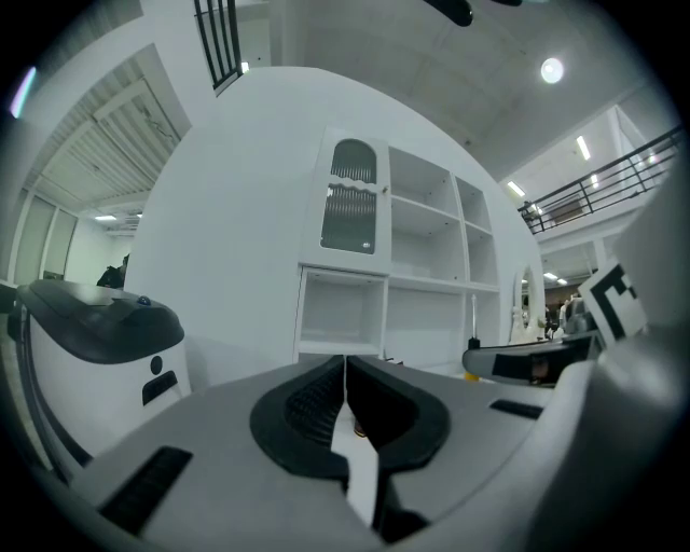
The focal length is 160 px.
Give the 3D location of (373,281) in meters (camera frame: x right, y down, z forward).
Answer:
(0.109, 0.023, 0.585)

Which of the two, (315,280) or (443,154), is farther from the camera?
(443,154)

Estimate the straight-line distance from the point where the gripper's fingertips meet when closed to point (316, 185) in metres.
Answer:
0.58

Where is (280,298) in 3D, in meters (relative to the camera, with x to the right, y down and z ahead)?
(-0.289, 0.104, 0.720)

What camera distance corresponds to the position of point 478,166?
4.185ft

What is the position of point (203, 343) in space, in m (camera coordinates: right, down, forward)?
(-0.683, 0.331, 0.614)

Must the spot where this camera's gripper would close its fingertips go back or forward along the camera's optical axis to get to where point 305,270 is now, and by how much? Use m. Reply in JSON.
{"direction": "forward", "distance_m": 0.389}

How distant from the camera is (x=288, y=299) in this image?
725mm

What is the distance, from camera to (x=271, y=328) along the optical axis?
0.69 meters

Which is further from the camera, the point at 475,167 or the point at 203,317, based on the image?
the point at 475,167

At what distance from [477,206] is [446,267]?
52.8cm

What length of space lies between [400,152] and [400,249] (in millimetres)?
515

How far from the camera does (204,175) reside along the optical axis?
0.73m

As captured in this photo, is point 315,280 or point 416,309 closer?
point 315,280

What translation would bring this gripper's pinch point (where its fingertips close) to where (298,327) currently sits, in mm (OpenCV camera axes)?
(-146, 104, 364)

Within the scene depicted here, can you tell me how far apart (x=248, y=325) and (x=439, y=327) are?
1022mm

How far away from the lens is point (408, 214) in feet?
2.33

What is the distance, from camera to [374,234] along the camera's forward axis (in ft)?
1.81

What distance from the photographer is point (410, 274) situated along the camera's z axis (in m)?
0.85

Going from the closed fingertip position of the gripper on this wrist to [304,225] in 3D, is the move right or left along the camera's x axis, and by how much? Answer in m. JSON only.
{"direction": "left", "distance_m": 0.134}

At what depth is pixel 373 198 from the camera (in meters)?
0.58

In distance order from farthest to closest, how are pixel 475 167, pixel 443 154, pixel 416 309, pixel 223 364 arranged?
pixel 475 167 > pixel 443 154 > pixel 416 309 > pixel 223 364

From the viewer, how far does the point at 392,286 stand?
2.508ft

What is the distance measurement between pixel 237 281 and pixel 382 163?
33.47 inches

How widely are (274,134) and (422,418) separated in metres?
1.37

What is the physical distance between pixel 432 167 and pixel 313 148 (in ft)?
2.39

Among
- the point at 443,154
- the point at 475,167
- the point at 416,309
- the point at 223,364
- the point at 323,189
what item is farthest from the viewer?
the point at 475,167
